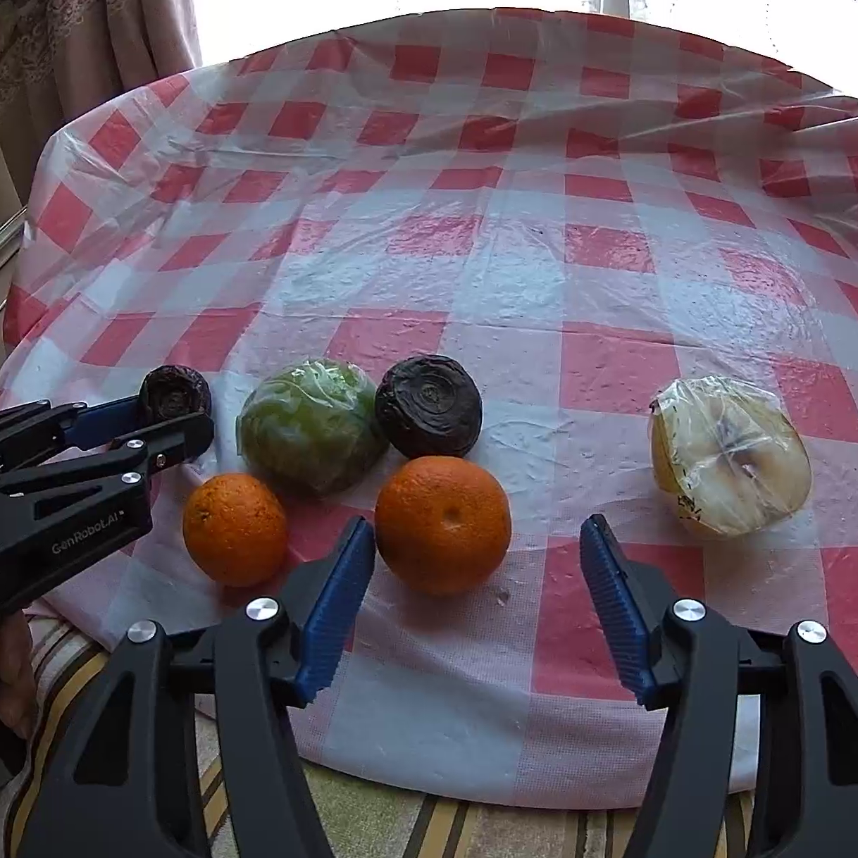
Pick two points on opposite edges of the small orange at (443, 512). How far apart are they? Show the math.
Real size ≈ 4.1 cm
Opposite edges: (443, 456), (443, 595)
Apparent size = 595 − 456 = 139 px
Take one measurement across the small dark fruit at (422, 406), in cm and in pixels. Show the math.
Real size ≈ 3.8 cm
Opposite edges: (374, 408), (481, 404)
Apparent size = √((481 − 374)² + (408 − 404)²) = 107 px
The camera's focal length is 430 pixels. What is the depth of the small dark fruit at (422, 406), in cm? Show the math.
Depth = focal length × real size ÷ apparent size = 430 × 3.8 ÷ 107 = 15.3 cm
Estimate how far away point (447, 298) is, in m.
0.225
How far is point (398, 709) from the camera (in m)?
0.107
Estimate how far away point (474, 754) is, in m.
0.098
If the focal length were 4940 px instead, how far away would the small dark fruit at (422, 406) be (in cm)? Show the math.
Depth = focal length × real size ÷ apparent size = 4940 × 3.8 ÷ 107 = 175.4 cm
